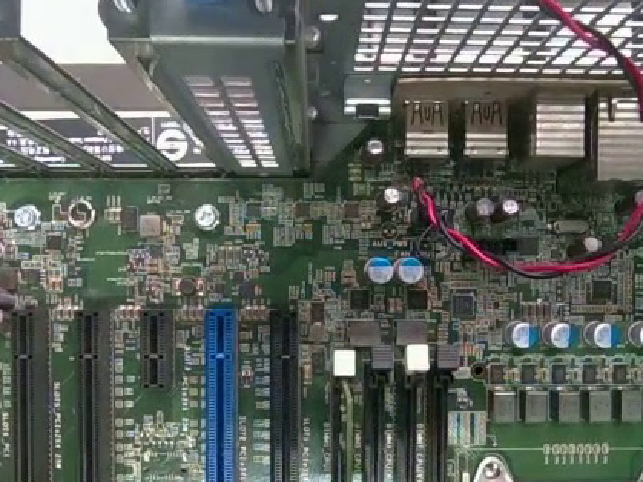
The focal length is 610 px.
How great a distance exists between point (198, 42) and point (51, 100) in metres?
0.049

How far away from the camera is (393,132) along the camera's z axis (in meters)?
0.196

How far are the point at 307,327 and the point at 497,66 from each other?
0.096 meters

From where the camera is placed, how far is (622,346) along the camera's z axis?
0.196 m

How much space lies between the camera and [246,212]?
0.654 feet

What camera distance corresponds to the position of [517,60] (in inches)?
6.16

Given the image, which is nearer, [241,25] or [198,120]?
[241,25]

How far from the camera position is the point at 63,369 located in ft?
0.637

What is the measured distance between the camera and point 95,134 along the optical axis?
5.95 inches

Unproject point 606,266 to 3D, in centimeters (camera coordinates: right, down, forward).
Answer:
(9.5, 0.8, 19.9)

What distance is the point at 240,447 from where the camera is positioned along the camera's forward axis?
0.193 metres

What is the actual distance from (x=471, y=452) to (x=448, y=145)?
3.96 inches

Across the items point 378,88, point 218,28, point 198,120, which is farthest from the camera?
point 378,88

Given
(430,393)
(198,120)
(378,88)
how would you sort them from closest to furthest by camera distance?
1. (198,120)
2. (378,88)
3. (430,393)

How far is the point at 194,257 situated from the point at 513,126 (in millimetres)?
108

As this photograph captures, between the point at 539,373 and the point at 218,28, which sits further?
the point at 539,373

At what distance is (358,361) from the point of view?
0.633 feet

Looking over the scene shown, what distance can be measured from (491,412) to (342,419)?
49 mm

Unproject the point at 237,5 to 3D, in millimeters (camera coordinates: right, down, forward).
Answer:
(-12, -34, 91)

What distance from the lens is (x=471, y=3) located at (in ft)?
0.409

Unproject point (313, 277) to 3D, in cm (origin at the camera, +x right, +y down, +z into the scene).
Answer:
(-0.2, 1.2, 19.8)

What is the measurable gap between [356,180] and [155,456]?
0.368 feet

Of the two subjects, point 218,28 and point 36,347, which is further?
point 36,347
